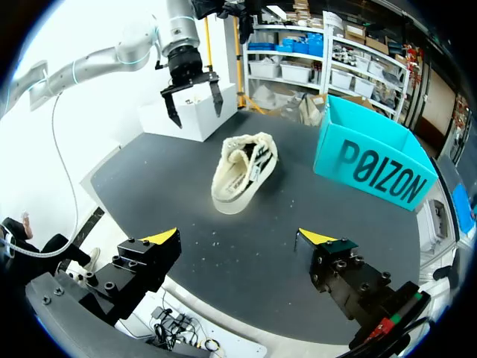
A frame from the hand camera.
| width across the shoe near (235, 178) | 112 millimetres |
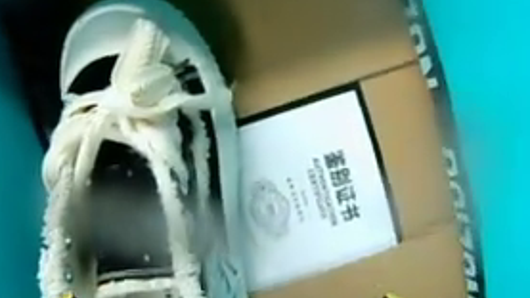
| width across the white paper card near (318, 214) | 93 millimetres |
